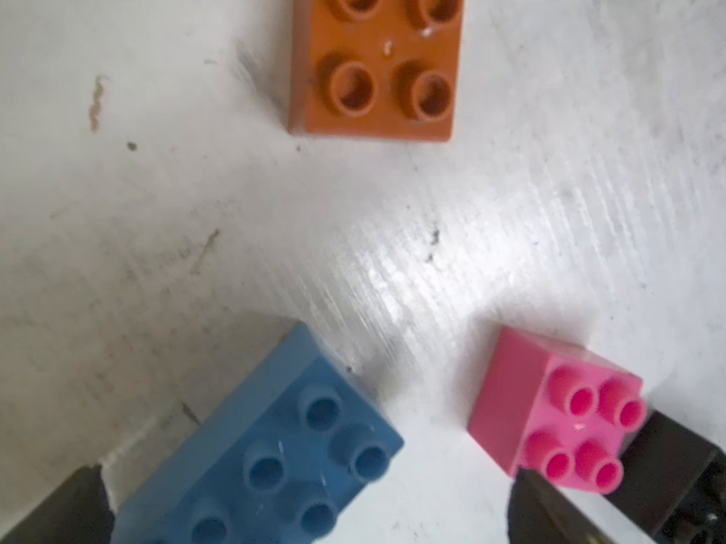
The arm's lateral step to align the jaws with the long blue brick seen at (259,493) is 1.0 cm left.
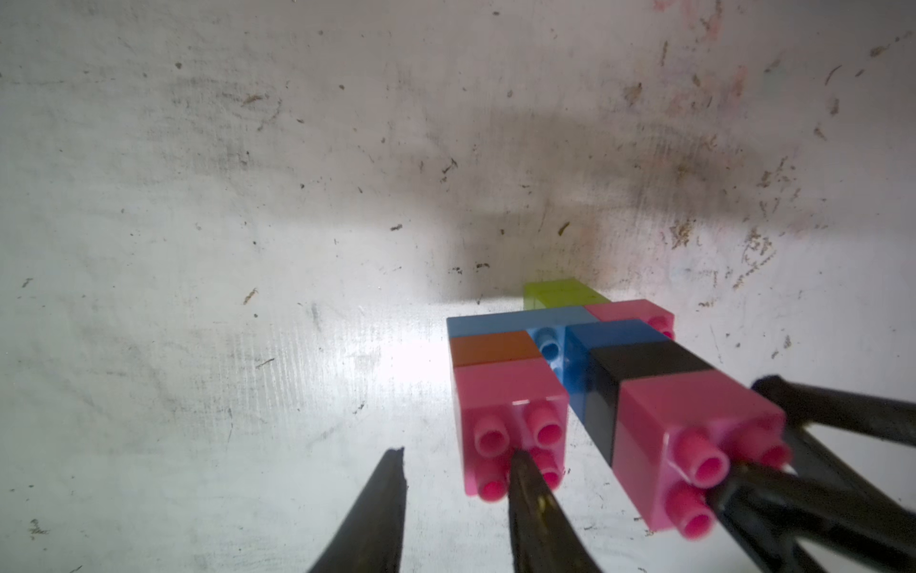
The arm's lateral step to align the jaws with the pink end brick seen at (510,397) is 1.5 cm right.
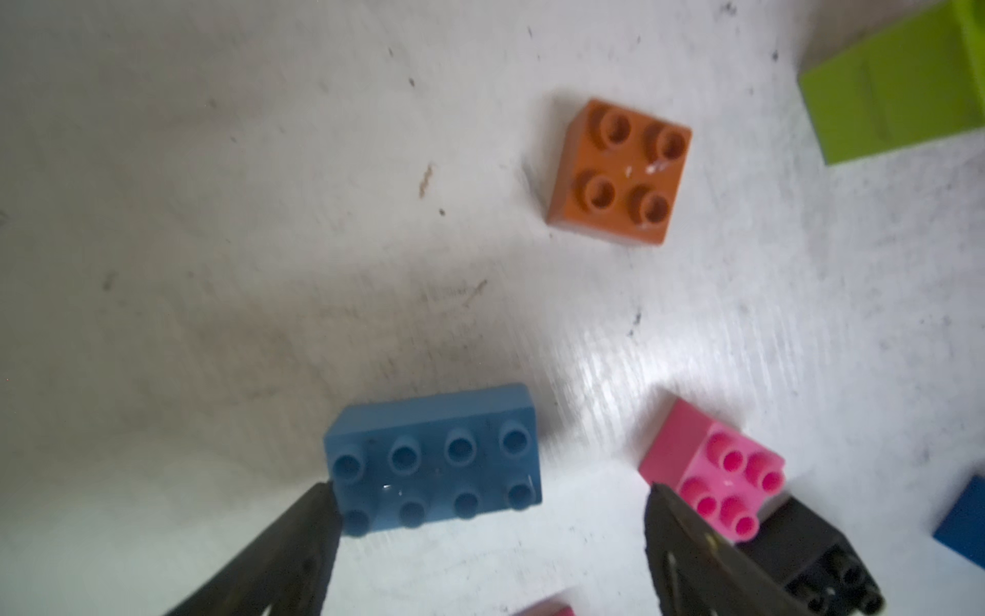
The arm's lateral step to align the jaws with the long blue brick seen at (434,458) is 1.6 cm left.
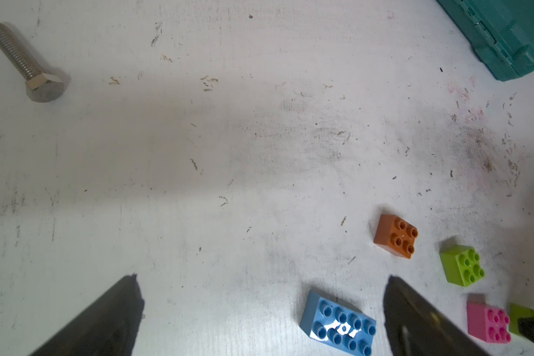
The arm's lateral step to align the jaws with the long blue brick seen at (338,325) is 6.9 cm right.
